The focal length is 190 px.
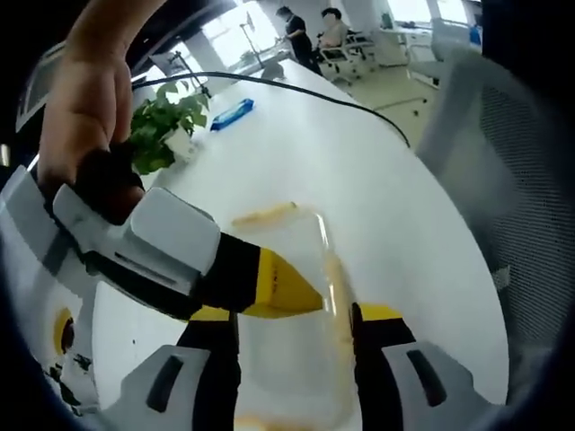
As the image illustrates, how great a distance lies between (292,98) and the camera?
1.677 feet

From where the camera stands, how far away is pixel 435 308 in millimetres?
124

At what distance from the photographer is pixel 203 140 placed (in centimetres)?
61.8

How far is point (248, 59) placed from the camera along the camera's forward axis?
260.3cm

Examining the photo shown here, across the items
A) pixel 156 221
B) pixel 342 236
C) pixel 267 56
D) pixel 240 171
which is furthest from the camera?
pixel 267 56

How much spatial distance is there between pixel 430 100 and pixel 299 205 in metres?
2.203

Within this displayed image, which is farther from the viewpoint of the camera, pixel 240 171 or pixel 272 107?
pixel 272 107

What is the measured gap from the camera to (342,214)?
22.3cm

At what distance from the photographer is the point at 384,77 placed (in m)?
1.955

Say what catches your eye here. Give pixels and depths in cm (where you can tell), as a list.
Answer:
- clear plastic food container [336,301]
- black cable [305,91]
- mesh chair [512,162]
- blue packet [232,114]: 57.1 cm
- potted plant [166,126]: 43.0 cm

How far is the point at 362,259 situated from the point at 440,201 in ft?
0.398

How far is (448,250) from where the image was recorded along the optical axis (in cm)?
14.6

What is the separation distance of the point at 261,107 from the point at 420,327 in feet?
2.229

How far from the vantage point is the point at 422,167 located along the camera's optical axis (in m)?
0.211

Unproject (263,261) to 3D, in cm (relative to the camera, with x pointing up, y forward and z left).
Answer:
(-2.0, 7.8, 1.3)

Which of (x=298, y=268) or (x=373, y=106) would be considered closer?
(x=298, y=268)

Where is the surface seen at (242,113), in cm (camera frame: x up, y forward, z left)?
(35.1, 57.4, 17.7)

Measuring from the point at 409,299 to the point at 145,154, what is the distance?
26.71 inches
